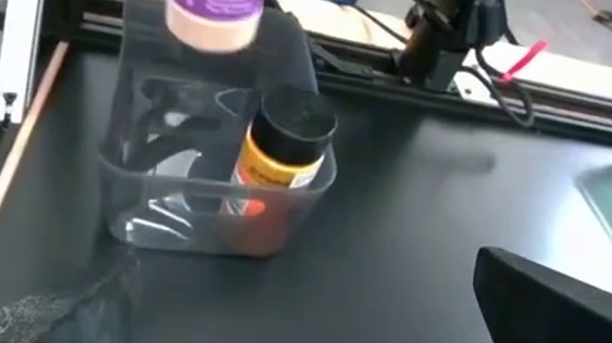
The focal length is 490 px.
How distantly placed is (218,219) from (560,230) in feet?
1.058

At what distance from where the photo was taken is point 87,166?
1.103ft

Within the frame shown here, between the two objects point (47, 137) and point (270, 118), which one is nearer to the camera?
point (270, 118)

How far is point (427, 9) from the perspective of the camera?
475 mm

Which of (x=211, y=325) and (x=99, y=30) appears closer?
(x=211, y=325)

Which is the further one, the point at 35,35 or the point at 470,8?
the point at 470,8

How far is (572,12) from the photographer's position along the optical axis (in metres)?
3.214

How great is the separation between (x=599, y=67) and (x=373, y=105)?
41.0 cm

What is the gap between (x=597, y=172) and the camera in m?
0.534

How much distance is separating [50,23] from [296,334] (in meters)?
0.323

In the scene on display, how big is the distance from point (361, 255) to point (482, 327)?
9.8 centimetres

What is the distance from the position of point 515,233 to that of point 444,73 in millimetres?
171

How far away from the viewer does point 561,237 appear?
44.2 centimetres

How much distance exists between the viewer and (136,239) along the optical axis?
29.7 cm

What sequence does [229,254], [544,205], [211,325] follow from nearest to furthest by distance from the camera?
1. [211,325]
2. [229,254]
3. [544,205]

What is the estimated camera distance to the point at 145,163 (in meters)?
0.355

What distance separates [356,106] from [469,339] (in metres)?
0.238

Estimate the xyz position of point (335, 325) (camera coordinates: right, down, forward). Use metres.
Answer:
(0.018, 0.099, 0.312)

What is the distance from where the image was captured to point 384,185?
41.8cm

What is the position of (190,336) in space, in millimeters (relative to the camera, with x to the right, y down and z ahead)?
(-68, 96, 277)

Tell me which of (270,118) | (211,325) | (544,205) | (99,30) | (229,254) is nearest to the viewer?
(270,118)

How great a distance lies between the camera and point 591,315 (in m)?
0.079

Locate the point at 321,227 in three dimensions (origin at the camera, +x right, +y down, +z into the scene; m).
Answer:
(0.011, 0.042, 0.365)
